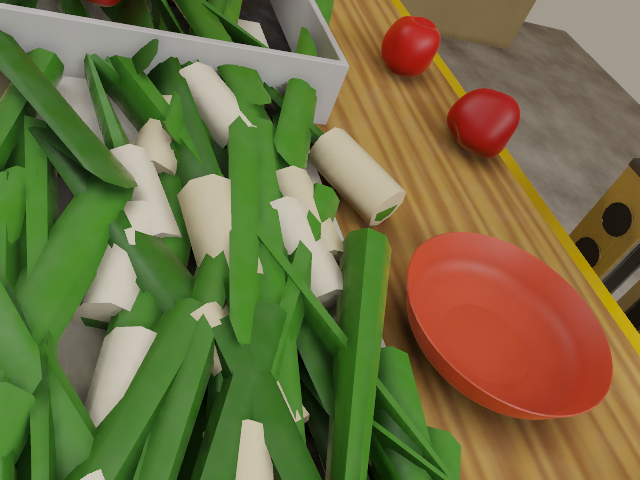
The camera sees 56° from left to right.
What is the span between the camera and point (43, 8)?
90.2 cm

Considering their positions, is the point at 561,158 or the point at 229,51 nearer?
the point at 229,51

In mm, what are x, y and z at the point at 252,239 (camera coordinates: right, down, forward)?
(-69, -1, 612)

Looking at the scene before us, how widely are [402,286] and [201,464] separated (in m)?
0.388

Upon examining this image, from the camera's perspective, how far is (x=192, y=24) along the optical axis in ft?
3.001

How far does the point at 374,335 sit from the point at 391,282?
0.678 feet

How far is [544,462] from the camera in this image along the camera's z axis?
0.642 m

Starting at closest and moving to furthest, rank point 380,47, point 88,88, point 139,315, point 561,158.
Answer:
point 139,315, point 88,88, point 380,47, point 561,158

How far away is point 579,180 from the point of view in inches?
118.99

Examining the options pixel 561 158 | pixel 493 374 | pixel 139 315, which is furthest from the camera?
pixel 561 158

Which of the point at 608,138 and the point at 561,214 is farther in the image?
the point at 608,138

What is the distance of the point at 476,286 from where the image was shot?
0.785 meters

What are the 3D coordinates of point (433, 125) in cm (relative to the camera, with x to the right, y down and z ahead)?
(20.5, -20.7, 108.5)

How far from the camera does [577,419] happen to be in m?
0.701

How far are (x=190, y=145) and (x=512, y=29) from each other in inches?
145.42

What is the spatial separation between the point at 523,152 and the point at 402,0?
1.206 meters

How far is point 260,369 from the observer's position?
50.4 centimetres

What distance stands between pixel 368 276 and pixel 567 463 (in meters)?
0.303

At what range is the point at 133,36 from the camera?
2.537 ft

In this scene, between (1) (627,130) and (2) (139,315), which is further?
(1) (627,130)

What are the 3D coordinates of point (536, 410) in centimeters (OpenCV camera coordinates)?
(23.8, 18.8, 66.1)

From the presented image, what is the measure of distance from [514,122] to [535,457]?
1.840 feet

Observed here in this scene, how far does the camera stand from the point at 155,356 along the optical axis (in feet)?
1.602
